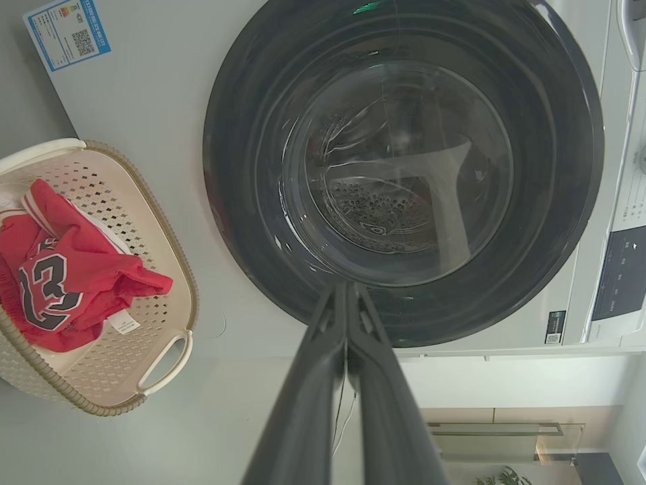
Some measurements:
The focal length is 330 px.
Give the 3D distance separating the point at (184,337) and the point at (385,242).

~32 cm

door visible?

Yes

